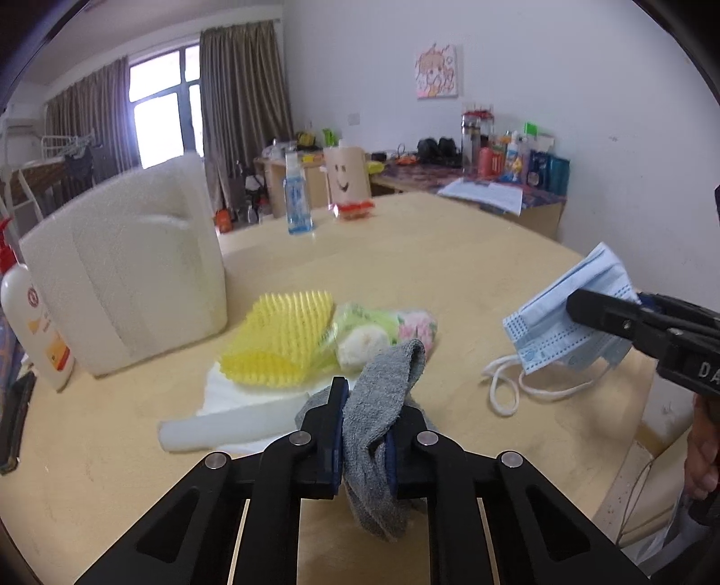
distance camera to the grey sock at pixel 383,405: 0.089m
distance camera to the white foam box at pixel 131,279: 0.160m
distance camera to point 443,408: 0.161m
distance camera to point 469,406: 0.161m
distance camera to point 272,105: 2.611m
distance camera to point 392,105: 1.348m
